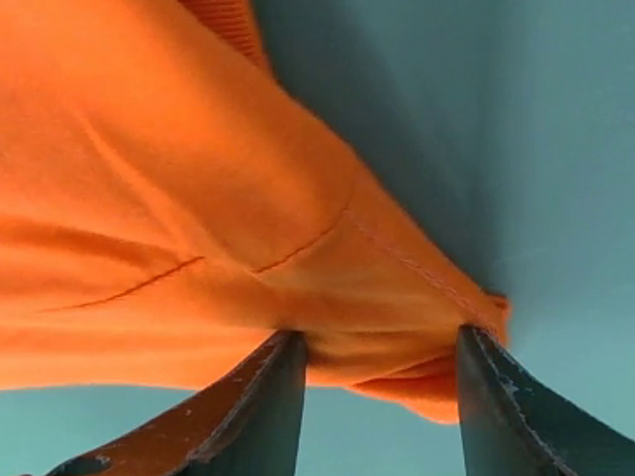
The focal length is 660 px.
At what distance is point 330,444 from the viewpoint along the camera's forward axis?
187mm

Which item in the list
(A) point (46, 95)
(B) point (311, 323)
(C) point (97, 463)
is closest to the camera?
(C) point (97, 463)

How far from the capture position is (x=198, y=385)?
0.16 meters

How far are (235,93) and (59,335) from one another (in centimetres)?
6.7

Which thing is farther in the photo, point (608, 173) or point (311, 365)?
point (311, 365)

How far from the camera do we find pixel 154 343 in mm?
143

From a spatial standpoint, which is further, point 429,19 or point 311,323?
point 311,323

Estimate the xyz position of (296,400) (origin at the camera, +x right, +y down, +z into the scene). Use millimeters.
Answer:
(-4, 32, 129)

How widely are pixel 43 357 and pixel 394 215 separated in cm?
8.0

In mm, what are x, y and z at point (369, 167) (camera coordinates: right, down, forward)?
(11, -14, 133)

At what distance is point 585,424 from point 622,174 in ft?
0.19

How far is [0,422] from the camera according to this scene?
20.3 centimetres

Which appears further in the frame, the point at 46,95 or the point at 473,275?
the point at 473,275

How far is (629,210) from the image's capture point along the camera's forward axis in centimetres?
12.8

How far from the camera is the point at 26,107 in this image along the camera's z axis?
10.9cm

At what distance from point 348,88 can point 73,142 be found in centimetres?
4.8

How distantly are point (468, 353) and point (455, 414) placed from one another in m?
0.03

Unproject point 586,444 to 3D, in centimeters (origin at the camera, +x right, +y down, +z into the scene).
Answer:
(3.4, 2.6, 7.9)

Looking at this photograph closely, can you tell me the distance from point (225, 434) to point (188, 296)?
45mm

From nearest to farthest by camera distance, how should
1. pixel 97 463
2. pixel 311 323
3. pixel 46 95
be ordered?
pixel 97 463 → pixel 46 95 → pixel 311 323

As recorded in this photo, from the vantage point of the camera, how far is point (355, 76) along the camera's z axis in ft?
0.40

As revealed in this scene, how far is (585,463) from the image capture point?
0.237 feet

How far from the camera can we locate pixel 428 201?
135mm
